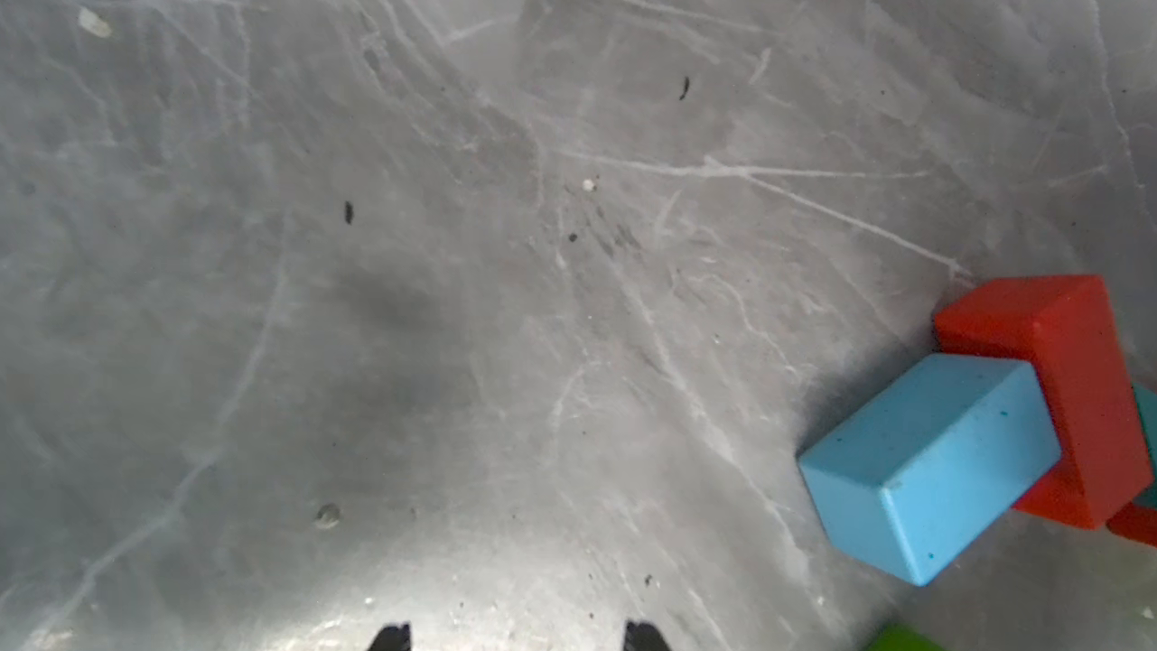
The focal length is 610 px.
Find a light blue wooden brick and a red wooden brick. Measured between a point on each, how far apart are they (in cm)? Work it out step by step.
Light blue wooden brick: pixel (931, 460), depth: about 14.7 cm
Red wooden brick: pixel (1046, 321), depth: about 15.8 cm
Difference in the image plane: about 4.9 cm
Depth difference = 15.8 - 14.7 = 1.1 cm
Distance = sqrt(difference in the image plane^2 + depth difference^2) = sqrt(4.9^2 + 1.1^2) = 5.0 cm
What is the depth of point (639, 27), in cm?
15.3
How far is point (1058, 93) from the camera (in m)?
0.199
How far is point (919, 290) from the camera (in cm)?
18.2
